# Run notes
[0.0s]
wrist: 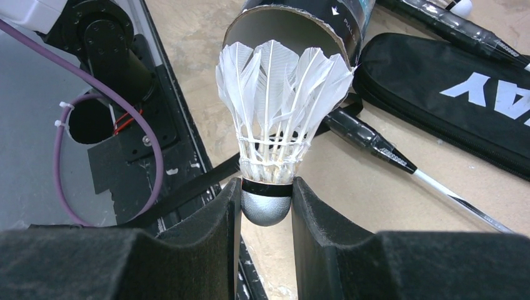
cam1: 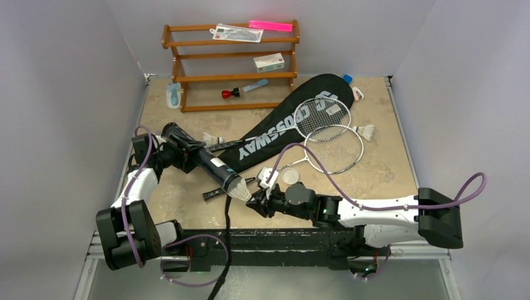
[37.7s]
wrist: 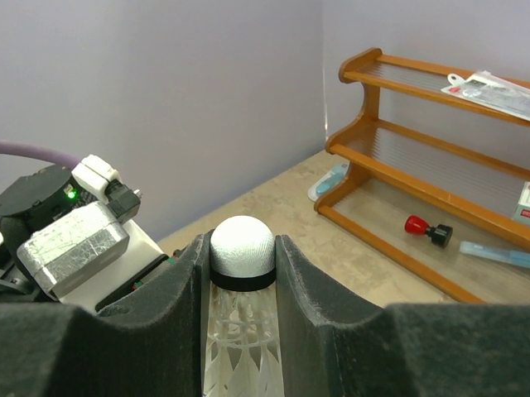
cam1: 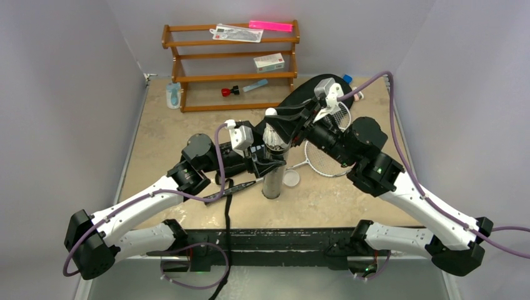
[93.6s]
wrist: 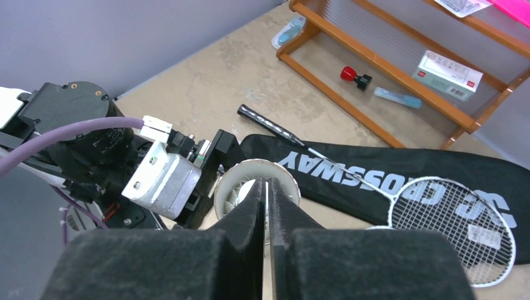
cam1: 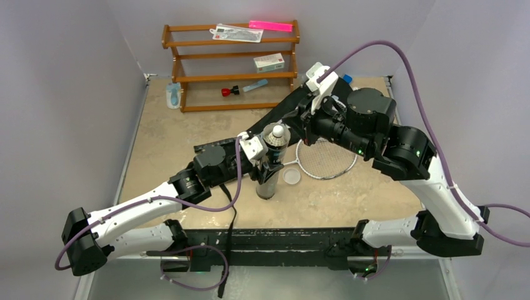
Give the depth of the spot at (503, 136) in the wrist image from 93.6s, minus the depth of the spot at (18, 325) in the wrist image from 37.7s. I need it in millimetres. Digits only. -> 589
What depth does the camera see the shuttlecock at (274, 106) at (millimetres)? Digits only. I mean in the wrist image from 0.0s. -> 118
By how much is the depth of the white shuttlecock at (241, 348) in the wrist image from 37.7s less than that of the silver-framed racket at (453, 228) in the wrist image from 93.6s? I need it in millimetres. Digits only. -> 417
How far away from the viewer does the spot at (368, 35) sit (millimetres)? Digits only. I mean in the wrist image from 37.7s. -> 751
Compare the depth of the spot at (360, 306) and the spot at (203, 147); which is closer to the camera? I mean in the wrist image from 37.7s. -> spot at (360, 306)
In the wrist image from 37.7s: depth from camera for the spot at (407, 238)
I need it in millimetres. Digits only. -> 709
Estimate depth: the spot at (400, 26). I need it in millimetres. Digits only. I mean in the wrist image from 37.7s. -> 679
